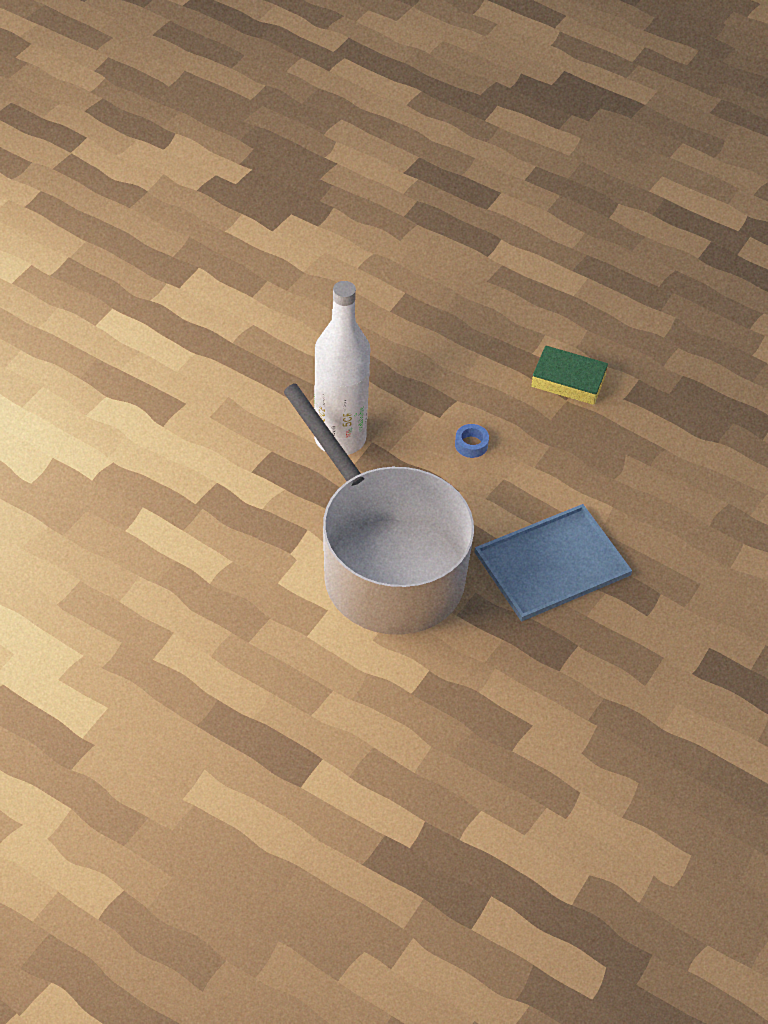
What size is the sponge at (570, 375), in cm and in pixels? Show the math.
Actual size ≈ 9.8 cm
Edges: (537, 365), (601, 384)
Size in pixels = √((601 - 537)² + (384 - 365)²) = 67 px
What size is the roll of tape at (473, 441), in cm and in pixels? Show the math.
Actual size ≈ 4.8 cm
Edges: (455, 441), (488, 441)
Size in pixels = 488 - 455 = 33 px
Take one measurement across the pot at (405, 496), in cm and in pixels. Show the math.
Actual size ≈ 17.7 cm
Edges: (324, 514), (452, 487)
Size in pixels = √((452 - 324)² + (514 - 487)²) = 131 px
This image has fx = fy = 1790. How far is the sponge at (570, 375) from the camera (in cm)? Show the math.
Depth = focal length × actual size / size in pixels = 1790 × 9.8 / 67 = 261.8 cm
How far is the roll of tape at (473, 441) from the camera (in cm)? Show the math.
Depth = focal length × actual size / size in pixels = 1790 × 4.8 / 33 = 260.4 cm
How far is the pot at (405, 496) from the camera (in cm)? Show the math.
Depth = focal length × actual size / size in pixels = 1790 × 17.7 / 131 = 241.9 cm
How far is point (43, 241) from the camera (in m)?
2.836
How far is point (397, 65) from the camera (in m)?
3.136
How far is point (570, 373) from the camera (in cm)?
266.5
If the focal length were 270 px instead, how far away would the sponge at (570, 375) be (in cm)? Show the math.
Depth = focal length × actual size / size in pixels = 270 × 9.8 / 67 = 39.5 cm
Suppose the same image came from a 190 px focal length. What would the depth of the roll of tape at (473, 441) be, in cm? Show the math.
Depth = focal length × actual size / size in pixels = 190 × 4.8 / 33 = 27.6 cm
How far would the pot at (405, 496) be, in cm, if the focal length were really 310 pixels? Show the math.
Depth = focal length × actual size / size in pixels = 310 × 17.7 / 131 = 41.9 cm
